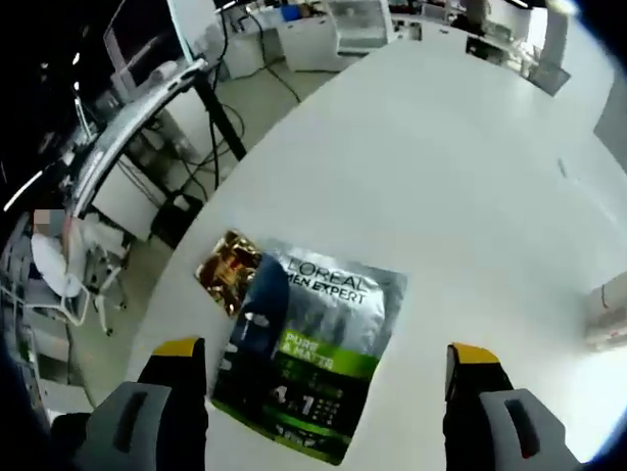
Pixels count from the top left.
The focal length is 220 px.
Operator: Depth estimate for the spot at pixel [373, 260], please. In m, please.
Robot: 0.163 meters, roughly.
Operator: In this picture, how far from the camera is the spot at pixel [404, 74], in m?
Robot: Maybe 0.313 meters.
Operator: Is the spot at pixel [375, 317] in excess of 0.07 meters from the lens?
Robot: yes
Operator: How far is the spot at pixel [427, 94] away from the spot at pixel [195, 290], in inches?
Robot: Roughly 16.6 inches.
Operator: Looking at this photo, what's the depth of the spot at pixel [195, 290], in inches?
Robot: Around 7.2 inches.
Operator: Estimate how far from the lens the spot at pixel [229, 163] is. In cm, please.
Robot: The camera is 141.3 centimeters from the spot at pixel [229, 163].
